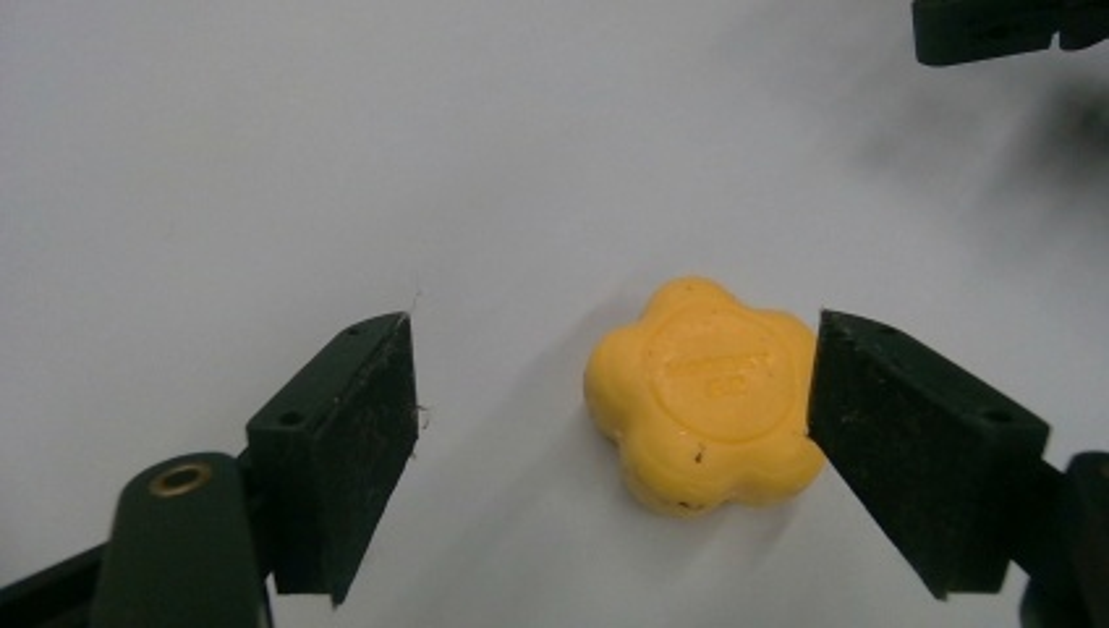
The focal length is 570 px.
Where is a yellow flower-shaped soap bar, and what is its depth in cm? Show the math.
Position in the image: (699, 372)
Endpoints: (694, 277), (710, 507)
Size in pixels = sqrt((710 - 694)**2 + (507 - 277)**2) = 231 px
Physical size ~ 6.0 cm
Distance from the camera = focal length * physical size / size in pixels = 570 * 6.0 / 231 = 14.8 cm
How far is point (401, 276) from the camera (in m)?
0.197
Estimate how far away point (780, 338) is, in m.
0.147
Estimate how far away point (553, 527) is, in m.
0.156
